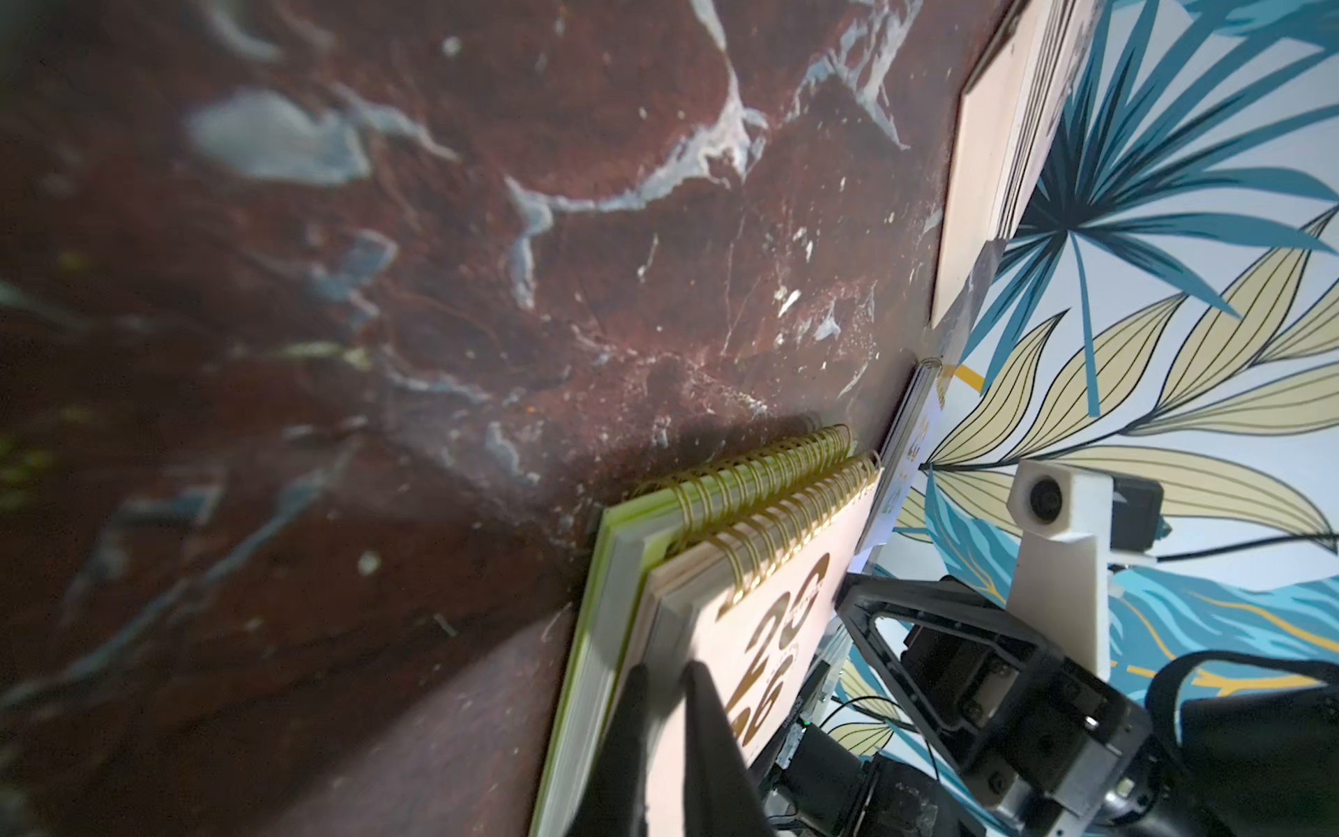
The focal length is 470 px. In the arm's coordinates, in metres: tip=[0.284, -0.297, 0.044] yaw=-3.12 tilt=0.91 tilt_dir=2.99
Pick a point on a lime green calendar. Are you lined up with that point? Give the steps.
Lime green calendar: at (593, 651)
Spot straight below the gripper: (619, 640)
Error right in the picture ~ -0.005 m
Error up in the picture ~ -0.002 m
Picture right, in the arm's axes = (cos(yaw), sin(yaw)) = (cos(-3.12), sin(-3.12)) = (-1.000, -0.022)
Picture up, in the arm's axes = (-sin(yaw), cos(yaw)) = (0.022, -1.000)
Move = error right * picture right + error up * picture up = -0.005 * (-1.000, -0.022) + (-0.002) * (0.022, -1.000) = (0.005, 0.002) m
New position = tip + move = (0.284, -0.297) + (0.005, 0.002) = (0.289, -0.295) m
Length of the move = sqrt(0.005**2 + 0.002**2) = 0.005 m
Lined up (within 0.02 m)? 0.005 < 0.02, so yes
